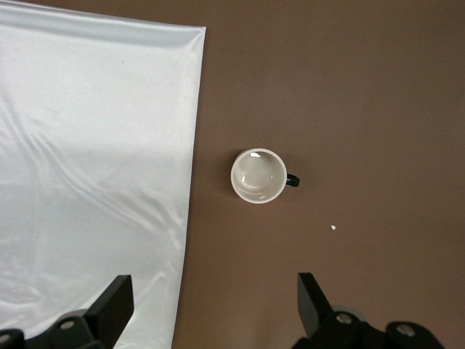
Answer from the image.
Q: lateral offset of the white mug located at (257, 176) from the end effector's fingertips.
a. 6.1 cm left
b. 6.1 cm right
b
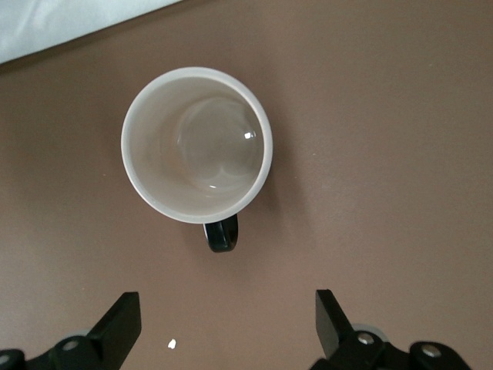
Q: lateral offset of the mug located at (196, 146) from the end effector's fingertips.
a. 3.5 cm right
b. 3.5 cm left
b
